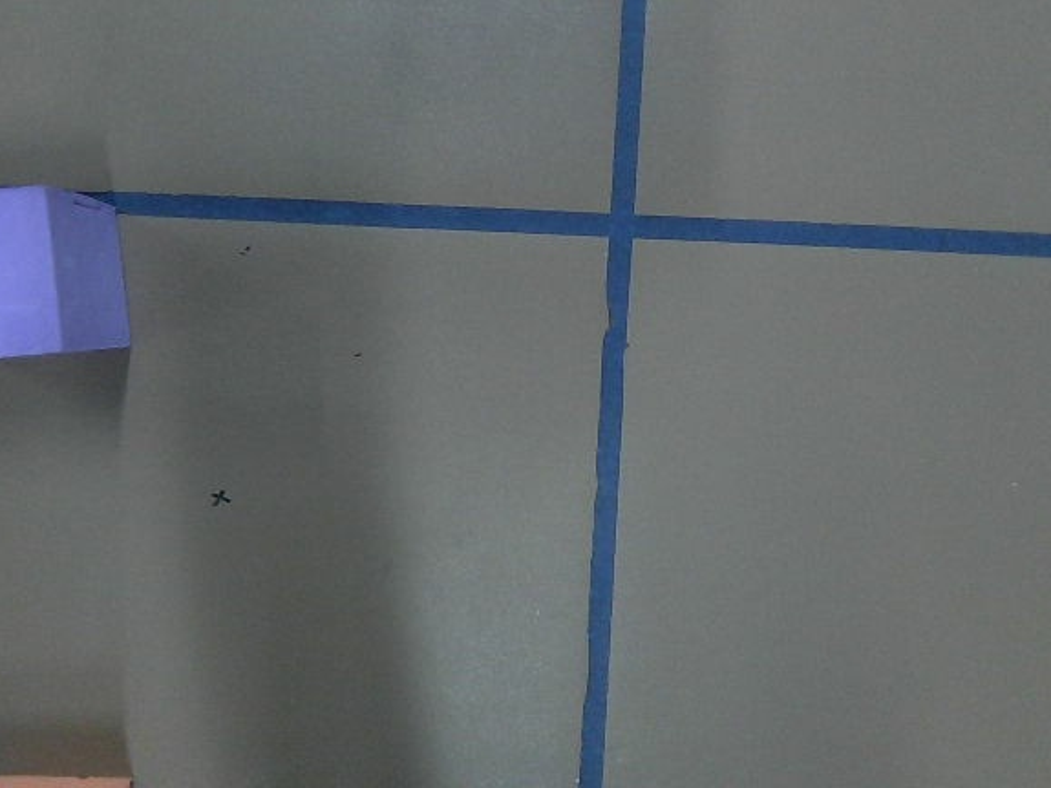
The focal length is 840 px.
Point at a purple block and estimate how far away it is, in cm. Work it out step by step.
Location: (11, 273)
Edge pixels: (1, 189), (14, 357)
Size in pixels = sqrt((14 - 1)^2 + (357 - 189)^2) = 169 px
Physical size ≈ 6.0 cm
Distance = focal length * physical size / size in pixels = 840 * 6.0 / 169 = 29.8 cm
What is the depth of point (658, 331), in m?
0.37
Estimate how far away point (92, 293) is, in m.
0.33
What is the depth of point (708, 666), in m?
0.37
